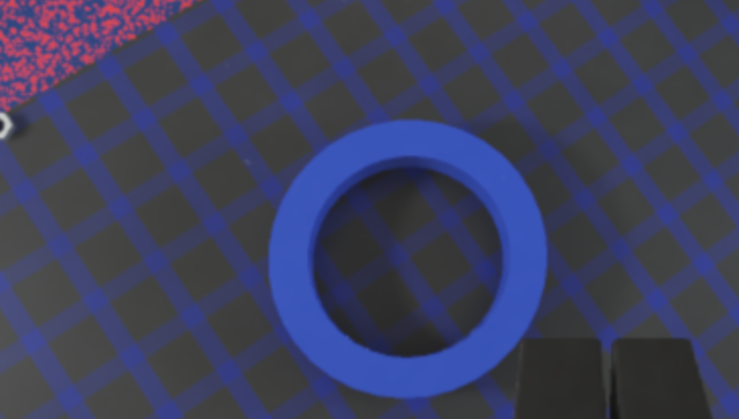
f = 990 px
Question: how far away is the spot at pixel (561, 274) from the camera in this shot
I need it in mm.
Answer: Around 403 millimeters.

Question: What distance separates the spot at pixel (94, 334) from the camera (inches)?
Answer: Maybe 15.9 inches.

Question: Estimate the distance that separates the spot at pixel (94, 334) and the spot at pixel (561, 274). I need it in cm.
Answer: Best guess: 18.1 centimeters.

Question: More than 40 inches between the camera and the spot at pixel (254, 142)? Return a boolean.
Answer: false

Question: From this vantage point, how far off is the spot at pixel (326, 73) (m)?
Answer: 0.416 meters, roughly.

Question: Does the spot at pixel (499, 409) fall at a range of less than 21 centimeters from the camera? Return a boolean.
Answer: false

